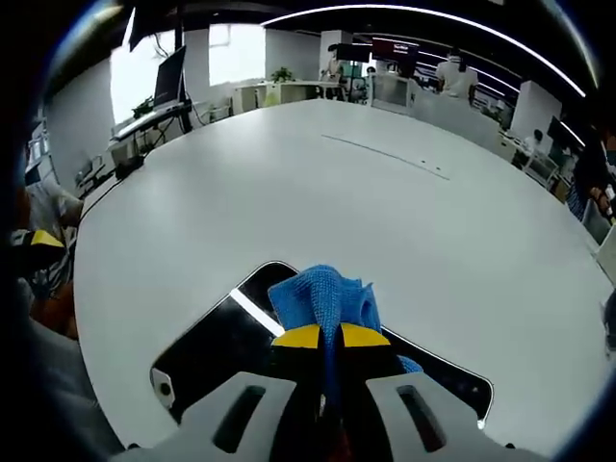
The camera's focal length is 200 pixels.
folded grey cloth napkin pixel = not in the image
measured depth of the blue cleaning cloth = 10.9 centimeters
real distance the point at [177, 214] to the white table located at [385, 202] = 26.7 centimeters
